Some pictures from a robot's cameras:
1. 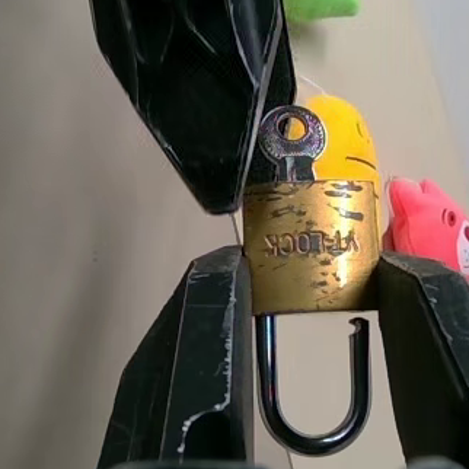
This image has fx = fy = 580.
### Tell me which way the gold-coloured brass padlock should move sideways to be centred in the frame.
left

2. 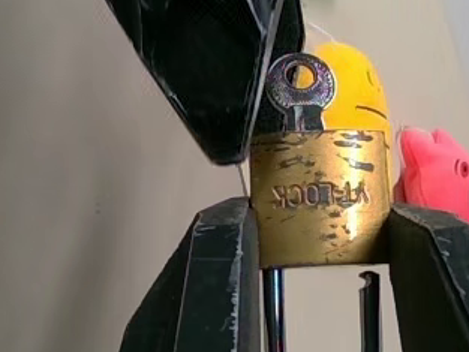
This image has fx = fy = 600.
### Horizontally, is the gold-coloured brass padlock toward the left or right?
right

